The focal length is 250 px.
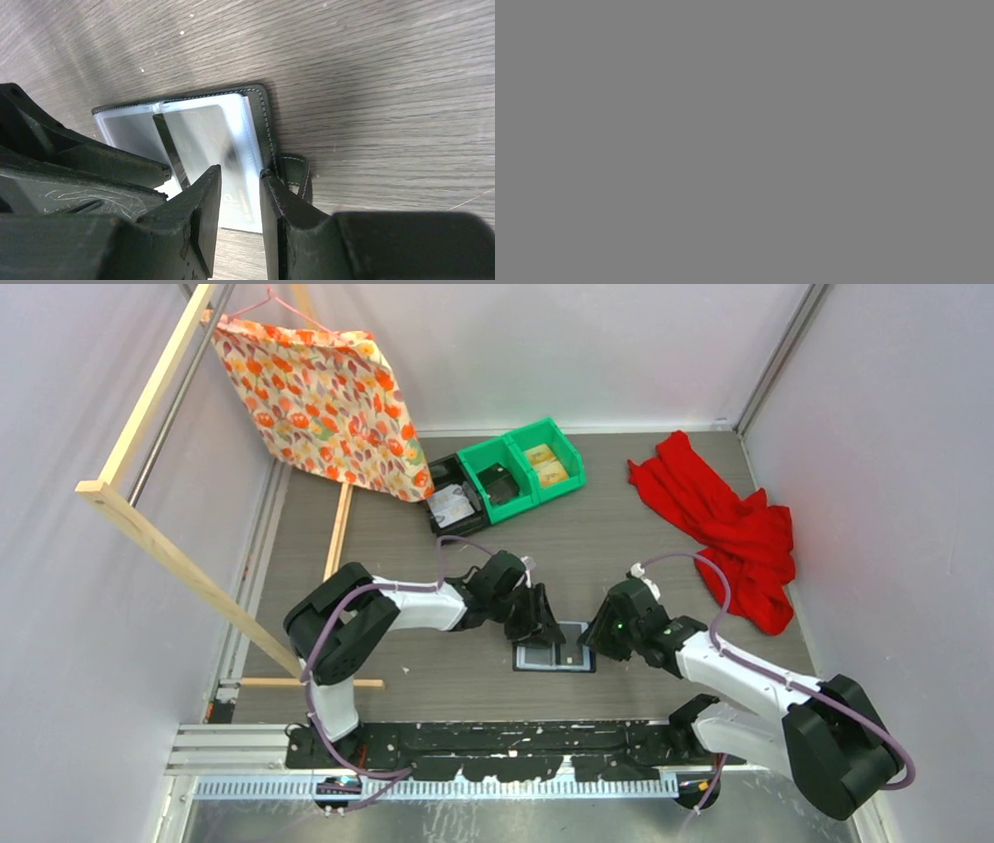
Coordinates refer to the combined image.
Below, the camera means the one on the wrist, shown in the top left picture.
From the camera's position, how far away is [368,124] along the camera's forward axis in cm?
11.6

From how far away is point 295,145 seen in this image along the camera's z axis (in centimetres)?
13.8

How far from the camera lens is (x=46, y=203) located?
0.426ft

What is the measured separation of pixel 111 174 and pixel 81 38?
0.10 meters

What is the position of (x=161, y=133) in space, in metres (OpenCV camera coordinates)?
(-0.058, -0.006, 0.175)

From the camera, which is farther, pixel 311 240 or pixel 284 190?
pixel 284 190

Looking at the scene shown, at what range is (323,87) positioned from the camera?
11.8 centimetres

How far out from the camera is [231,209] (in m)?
0.18

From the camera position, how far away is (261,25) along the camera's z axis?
0.391 feet

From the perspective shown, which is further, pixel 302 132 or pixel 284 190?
pixel 302 132

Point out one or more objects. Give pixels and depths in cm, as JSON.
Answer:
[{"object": "pale card", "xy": [201, 134], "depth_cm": 15.7}]

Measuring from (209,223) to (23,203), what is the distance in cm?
10.3

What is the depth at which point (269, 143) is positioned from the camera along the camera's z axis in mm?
141

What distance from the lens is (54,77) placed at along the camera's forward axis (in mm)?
222

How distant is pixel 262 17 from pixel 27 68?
9.66 inches

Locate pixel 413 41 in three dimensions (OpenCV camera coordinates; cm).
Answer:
(6.5, -3.9, 9.5)

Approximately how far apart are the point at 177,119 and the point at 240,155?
0.157 feet

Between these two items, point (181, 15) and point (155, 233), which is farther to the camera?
point (181, 15)
